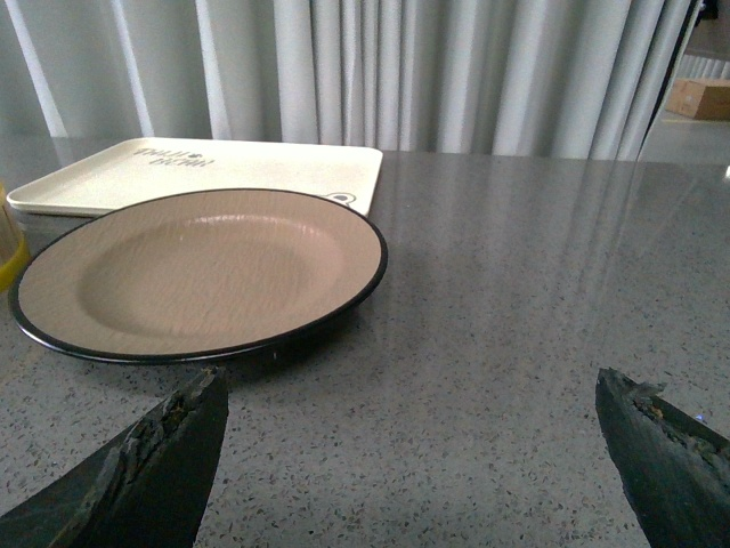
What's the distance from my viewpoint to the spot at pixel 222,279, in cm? 32.4
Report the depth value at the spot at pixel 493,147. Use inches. 28.3
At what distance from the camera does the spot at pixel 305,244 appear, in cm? 34.7
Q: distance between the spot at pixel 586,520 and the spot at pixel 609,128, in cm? 63.6
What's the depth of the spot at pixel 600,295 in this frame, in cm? 35.1
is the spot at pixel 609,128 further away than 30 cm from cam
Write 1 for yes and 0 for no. 1
